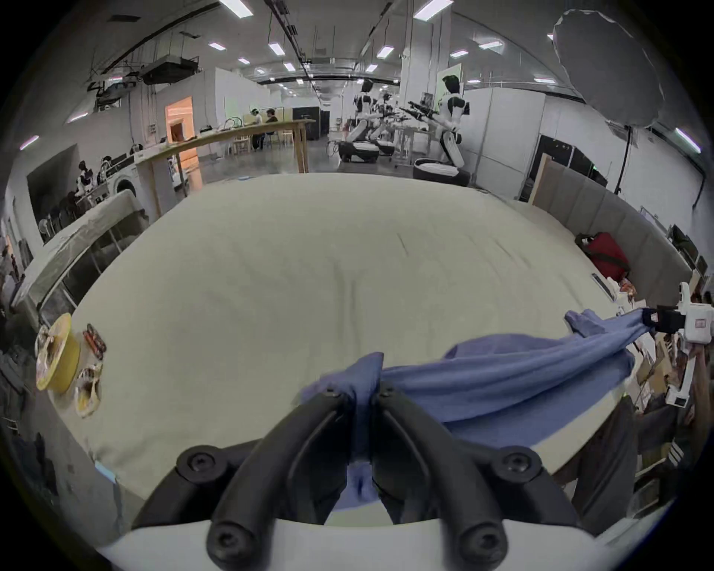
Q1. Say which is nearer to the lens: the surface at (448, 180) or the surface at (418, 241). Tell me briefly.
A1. the surface at (418, 241)

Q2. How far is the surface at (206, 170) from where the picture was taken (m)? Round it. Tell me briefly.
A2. About 3.8 m.

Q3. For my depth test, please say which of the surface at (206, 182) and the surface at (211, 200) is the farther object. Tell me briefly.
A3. Farther: the surface at (206, 182)

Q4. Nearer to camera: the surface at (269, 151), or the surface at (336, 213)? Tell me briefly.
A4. The surface at (336, 213), it seems.

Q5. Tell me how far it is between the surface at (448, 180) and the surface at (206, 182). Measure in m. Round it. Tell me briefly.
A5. 3.9 m or so.

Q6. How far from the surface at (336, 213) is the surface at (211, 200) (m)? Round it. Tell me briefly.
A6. approx 0.6 m

